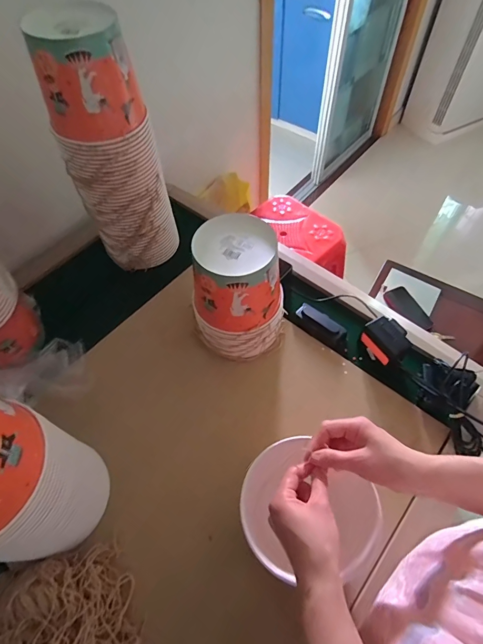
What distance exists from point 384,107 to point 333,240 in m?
1.855

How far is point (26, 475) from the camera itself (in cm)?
37.6

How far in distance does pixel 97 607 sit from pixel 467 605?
0.428 meters

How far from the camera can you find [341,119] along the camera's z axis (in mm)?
1982

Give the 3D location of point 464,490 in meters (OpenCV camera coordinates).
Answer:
(0.222, 0.168, 0.361)

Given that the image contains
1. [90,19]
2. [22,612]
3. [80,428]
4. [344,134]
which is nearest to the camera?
[22,612]

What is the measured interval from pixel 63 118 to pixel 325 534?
0.660m

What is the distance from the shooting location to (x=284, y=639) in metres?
0.479

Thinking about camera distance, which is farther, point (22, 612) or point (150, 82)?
point (150, 82)

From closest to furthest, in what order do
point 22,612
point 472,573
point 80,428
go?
point 472,573 → point 22,612 → point 80,428

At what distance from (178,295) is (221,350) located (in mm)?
334

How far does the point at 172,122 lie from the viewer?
4.302ft

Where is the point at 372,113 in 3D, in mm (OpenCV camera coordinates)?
(784, -1246, 2166)

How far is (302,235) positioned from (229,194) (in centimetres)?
35.5

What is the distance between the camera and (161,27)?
1.102 metres

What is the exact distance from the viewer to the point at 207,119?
132.4 cm

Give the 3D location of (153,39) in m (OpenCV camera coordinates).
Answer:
(-0.274, -0.877, 1.126)

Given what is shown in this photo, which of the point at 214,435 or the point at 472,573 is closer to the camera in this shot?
the point at 472,573

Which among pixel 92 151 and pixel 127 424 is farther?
pixel 127 424

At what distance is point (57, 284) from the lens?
0.828 meters

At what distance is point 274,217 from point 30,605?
1.035 meters

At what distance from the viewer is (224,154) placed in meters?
1.419

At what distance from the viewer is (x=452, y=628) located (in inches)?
11.97
